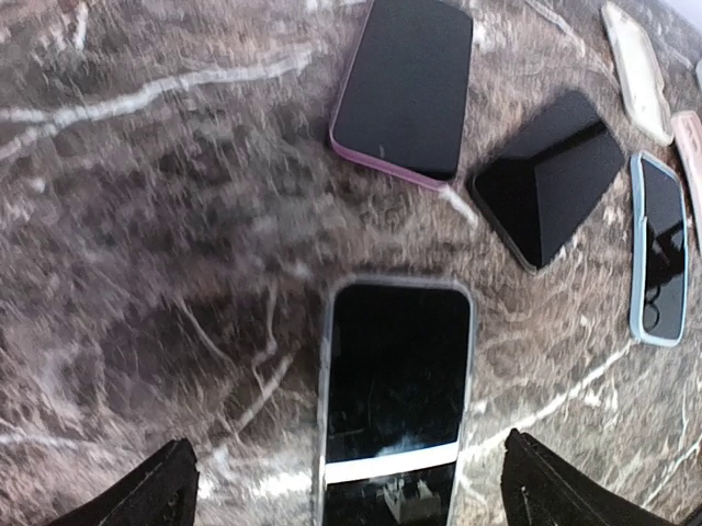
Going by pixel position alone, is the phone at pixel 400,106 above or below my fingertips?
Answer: above
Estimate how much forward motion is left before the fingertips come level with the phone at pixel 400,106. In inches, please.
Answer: 5.6 inches
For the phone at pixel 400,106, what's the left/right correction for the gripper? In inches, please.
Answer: right by 1.1 inches
